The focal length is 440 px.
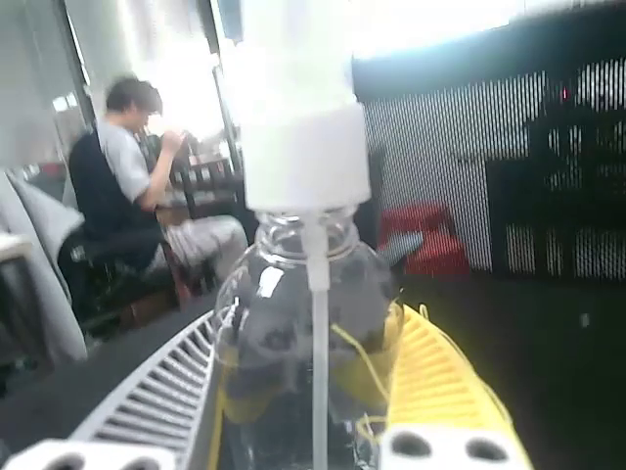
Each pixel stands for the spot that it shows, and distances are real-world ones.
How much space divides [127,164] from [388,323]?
1.649m

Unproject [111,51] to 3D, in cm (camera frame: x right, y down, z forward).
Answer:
(-118.6, -110.9, 277.9)

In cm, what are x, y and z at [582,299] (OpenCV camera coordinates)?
(21.6, 5.3, 34.4)

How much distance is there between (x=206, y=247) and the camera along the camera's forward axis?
1.726 meters

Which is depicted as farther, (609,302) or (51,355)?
(51,355)

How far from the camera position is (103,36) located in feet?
9.074

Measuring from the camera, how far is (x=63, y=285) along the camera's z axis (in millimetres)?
1502

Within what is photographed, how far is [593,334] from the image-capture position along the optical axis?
300 millimetres

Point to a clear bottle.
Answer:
[294,313]

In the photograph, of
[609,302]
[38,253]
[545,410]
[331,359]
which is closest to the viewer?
[331,359]

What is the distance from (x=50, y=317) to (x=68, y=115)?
181.9 centimetres

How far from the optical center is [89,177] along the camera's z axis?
1.610m

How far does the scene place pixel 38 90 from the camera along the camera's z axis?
8.846 ft

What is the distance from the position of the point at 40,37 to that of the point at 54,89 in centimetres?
30.4

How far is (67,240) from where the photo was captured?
1579 millimetres

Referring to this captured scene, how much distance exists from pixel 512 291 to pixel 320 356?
328 mm

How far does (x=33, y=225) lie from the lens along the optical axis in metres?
1.425
